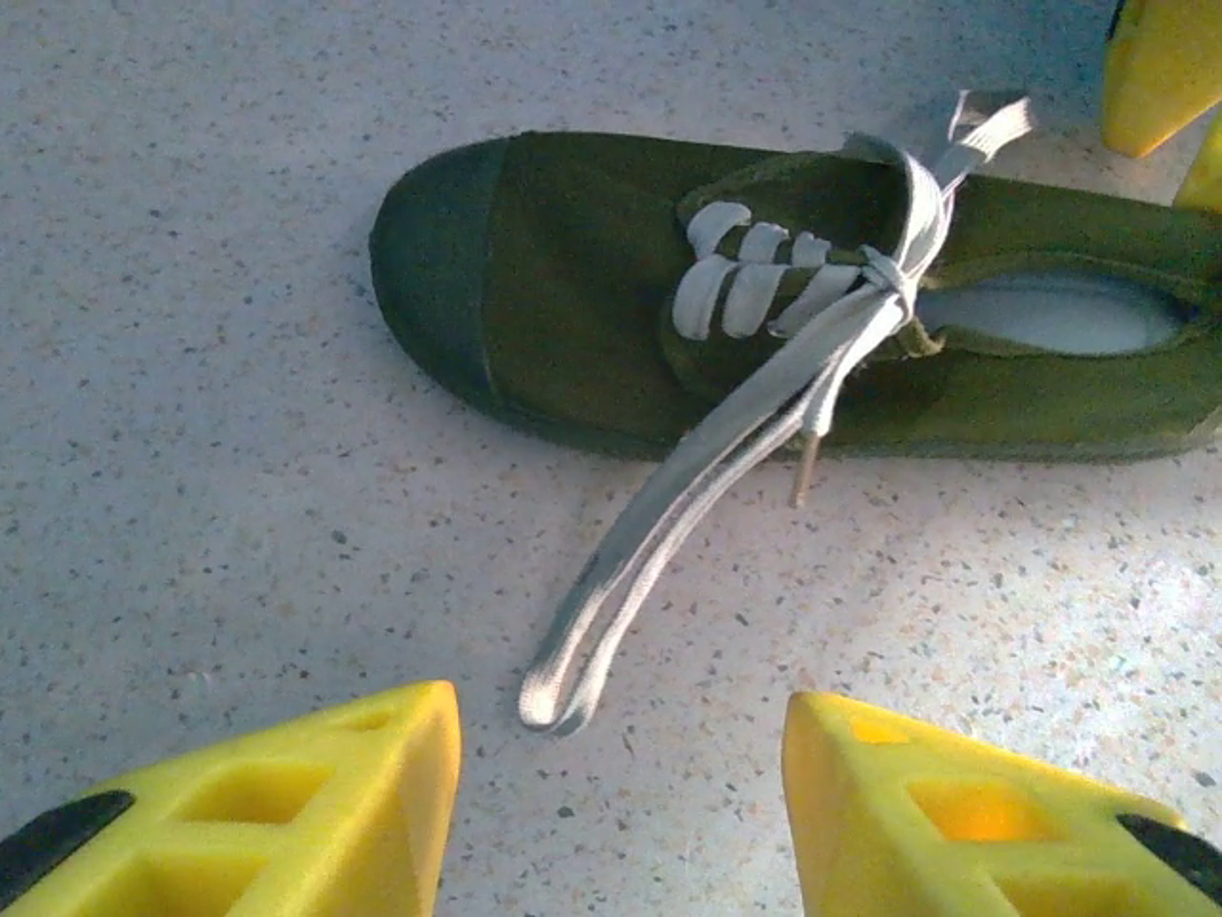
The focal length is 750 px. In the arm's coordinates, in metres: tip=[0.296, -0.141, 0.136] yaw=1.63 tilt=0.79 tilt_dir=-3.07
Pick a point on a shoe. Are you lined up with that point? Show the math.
Shoe: at (638, 297)
Going straight down, the gripper lands at: (631, 715)
Error right in the image ≈ 0.003 m
Error up in the image ≈ 0.110 m
Image right, in the arm's axes = (cos(yaw), sin(yaw)) = (cos(1.63), sin(1.63)) = (-0.059, 0.998)
Image up, in the arm's axes = (-sin(yaw), cos(yaw)) = (-0.998, -0.059)
Move = error right · image right + error up · image up = 0.003 · (-0.059, 0.998) + 0.110 · (-0.998, -0.059) = (-0.110, -0.003) m
Goal = tip + move = (0.296, -0.141) + (-0.110, -0.003) = (0.186, -0.144) m
Distance to move = √((-0.110)² + (-0.003)²) = 0.110 m
Lined up (within 0.02 m)? 0.110 ≥ 0.02, so no
